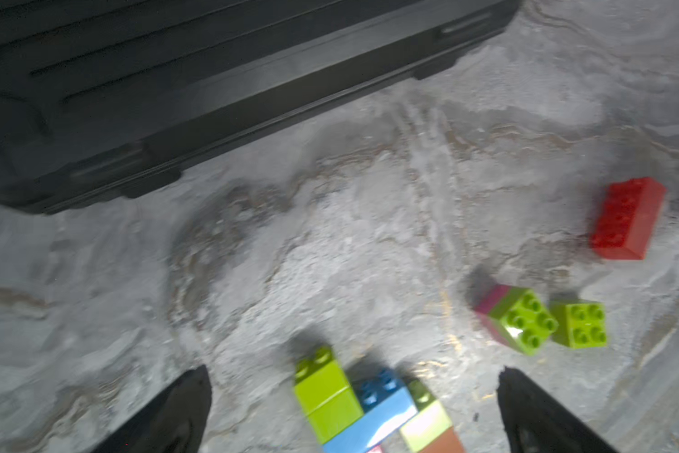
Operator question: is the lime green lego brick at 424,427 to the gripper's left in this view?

nope

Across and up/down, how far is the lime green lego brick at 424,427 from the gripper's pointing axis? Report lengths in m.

right 0.048m, down 0.123m

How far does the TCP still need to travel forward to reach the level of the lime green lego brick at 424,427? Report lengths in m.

approx. 0.059m

